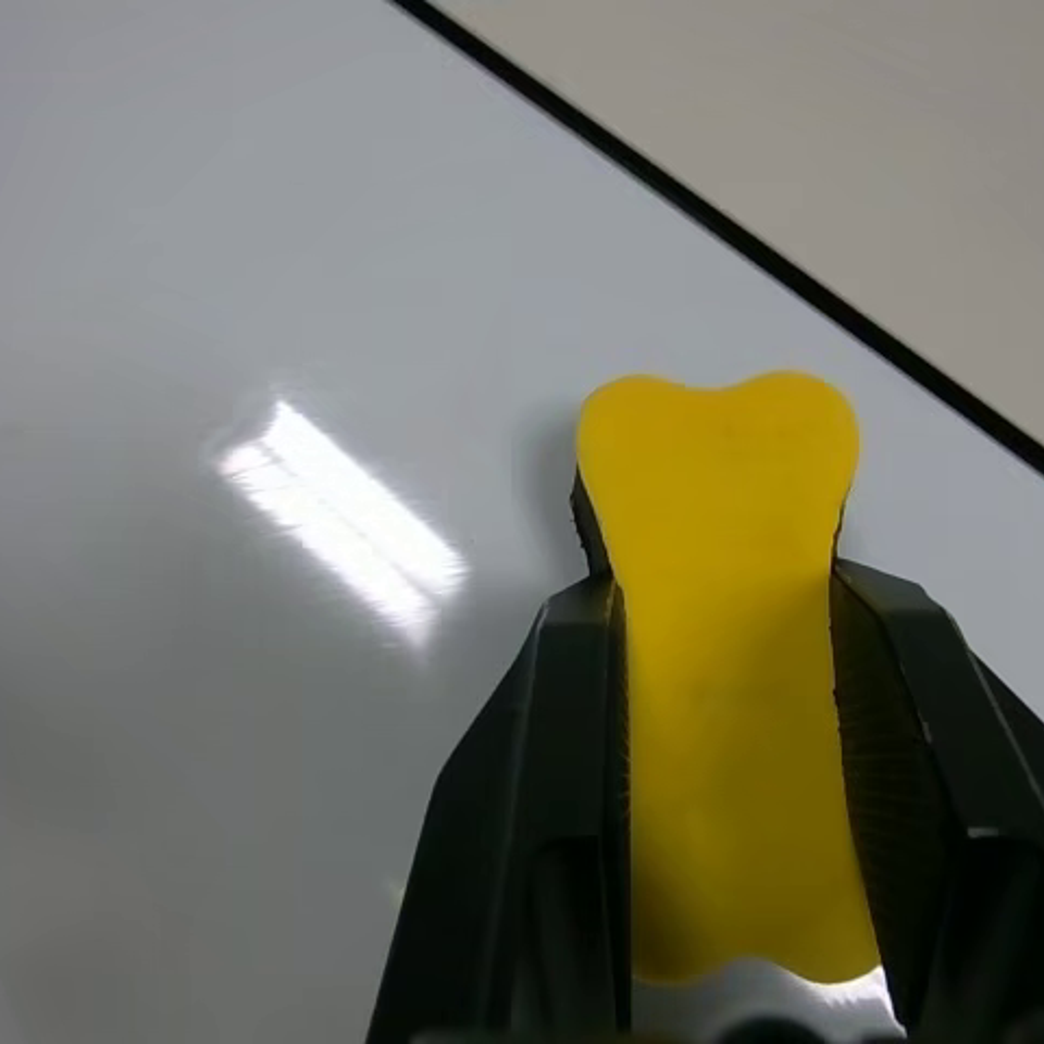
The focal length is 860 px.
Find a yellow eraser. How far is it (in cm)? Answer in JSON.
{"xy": [716, 488], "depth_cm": 9.8}
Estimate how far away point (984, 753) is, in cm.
6.6
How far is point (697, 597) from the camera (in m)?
0.09
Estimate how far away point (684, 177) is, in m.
0.13
